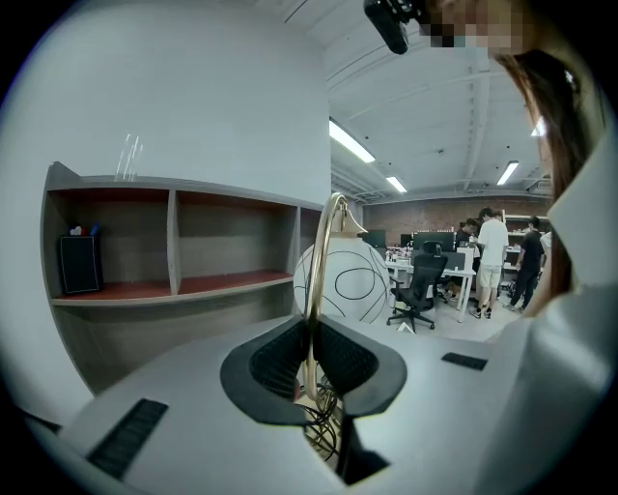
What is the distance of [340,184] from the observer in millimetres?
4022

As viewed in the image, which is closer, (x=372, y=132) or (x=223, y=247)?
(x=223, y=247)

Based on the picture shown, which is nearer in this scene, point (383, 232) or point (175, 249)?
point (175, 249)

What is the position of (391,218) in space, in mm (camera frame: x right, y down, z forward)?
(2965, -973, 4731)

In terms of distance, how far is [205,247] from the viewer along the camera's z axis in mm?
343

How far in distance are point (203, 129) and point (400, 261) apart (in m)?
2.654

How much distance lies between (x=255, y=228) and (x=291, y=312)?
28.3cm

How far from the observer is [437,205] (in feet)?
12.321

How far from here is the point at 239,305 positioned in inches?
16.23

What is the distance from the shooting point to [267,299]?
475 millimetres

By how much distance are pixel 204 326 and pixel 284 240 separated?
0.356 metres

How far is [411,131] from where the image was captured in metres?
1.687

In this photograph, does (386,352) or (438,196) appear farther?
(438,196)

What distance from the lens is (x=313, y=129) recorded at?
0.589 meters

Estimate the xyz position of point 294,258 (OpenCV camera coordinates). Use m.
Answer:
(-0.037, 0.037, 0.403)

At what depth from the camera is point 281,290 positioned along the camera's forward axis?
46.1 cm

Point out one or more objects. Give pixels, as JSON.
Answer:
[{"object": "brass stem", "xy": [315, 279]}, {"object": "globe", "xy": [349, 279]}]

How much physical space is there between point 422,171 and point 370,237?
98.36 inches
